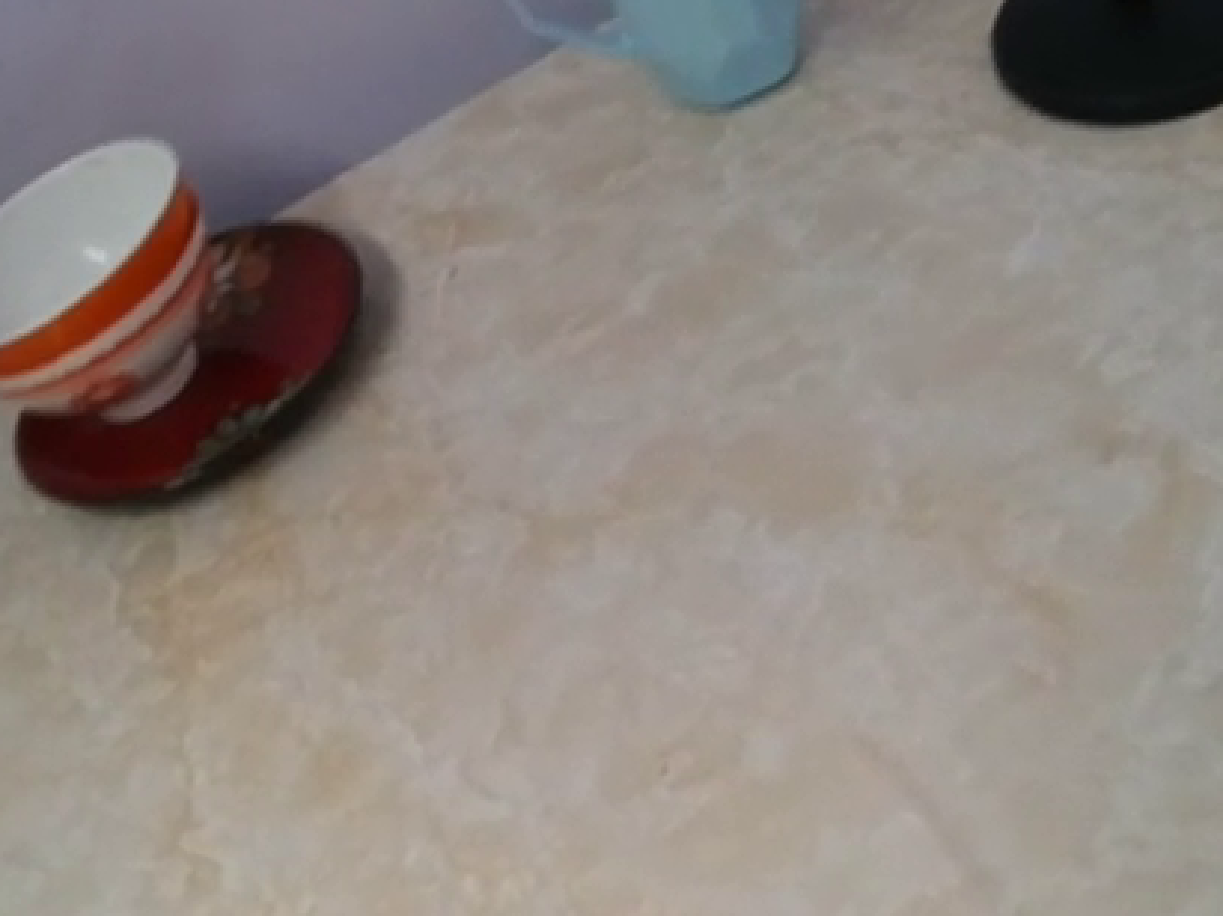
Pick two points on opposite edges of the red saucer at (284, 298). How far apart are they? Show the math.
Physical span ≈ 15.1 cm
Edge pixels: (68, 502), (346, 246)
Span in the image = √((346 - 68)² + (502 - 246)²) = 378 px
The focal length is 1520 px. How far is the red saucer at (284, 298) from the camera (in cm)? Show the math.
Depth = focal length · physical span / span in the image = 1520 · 15.1 / 378 = 60.7 cm
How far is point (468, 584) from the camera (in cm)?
47.9
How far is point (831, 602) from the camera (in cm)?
42.4
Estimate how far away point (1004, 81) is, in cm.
55.5
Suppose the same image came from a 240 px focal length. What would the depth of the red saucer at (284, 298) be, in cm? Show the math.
Depth = focal length · physical span / span in the image = 240 · 15.1 / 378 = 9.6 cm
